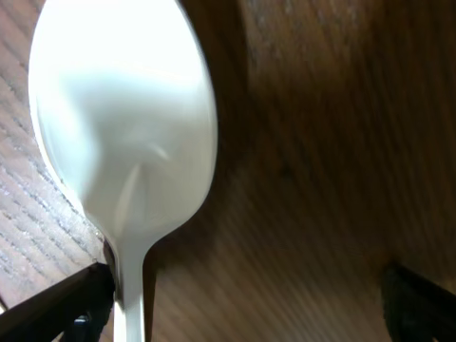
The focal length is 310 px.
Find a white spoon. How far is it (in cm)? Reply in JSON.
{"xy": [123, 107], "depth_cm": 6.8}
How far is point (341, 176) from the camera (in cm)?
7.8
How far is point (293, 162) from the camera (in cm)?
7.6
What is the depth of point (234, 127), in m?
0.072
